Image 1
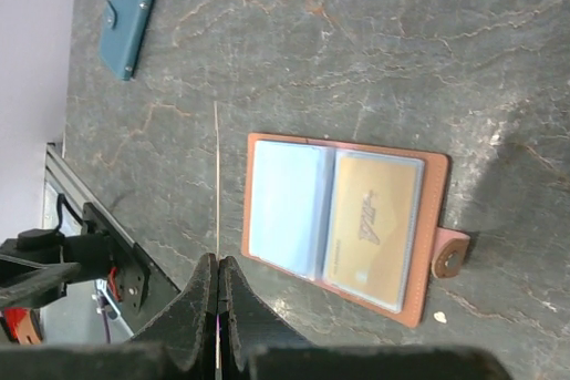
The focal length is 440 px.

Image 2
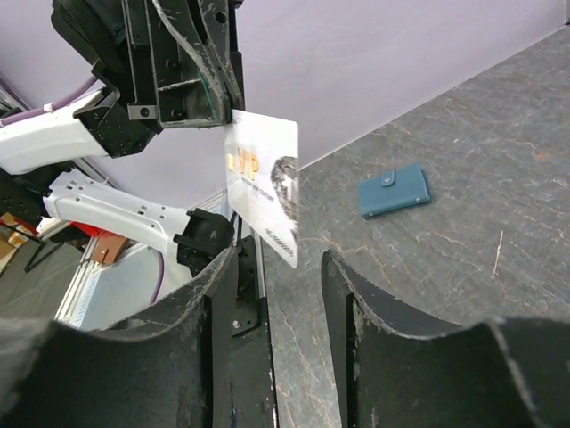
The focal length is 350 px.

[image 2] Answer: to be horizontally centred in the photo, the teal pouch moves left.
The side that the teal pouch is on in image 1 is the left.
